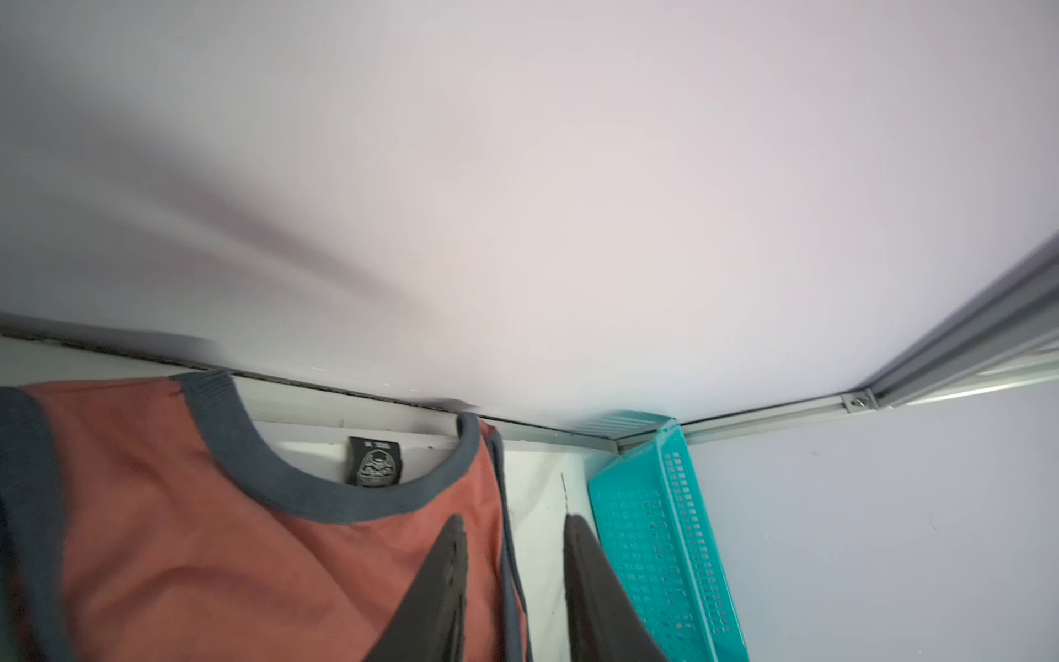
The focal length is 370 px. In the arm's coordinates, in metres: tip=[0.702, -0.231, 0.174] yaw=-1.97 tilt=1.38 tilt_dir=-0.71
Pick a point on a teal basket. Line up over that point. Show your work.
Teal basket: pixel (652, 522)
Where the gripper would land: (240, 589)
Offset right in the picture ≈ 0.351 m
Offset up in the picture ≈ 0.096 m
Picture right, in the arm's axes = (cos(yaw), sin(yaw)) = (cos(-1.97), sin(-1.97)) = (-0.389, -0.921)
Picture up, in the arm's axes = (-sin(yaw), cos(yaw)) = (0.921, -0.389)
Move = offset right × picture right + offset up × picture up = 0.351 × (-0.389, -0.921) + 0.096 × (0.921, -0.389) = (-0.048, -0.361) m
Goal = tip + move = (0.702, -0.231) + (-0.048, -0.361) = (0.654, -0.592) m
Length of the move = √((-0.048)² + (-0.361)²) = 0.364 m
Lined up already (within 0.02 m)? 0.364 ≥ 0.02, so no
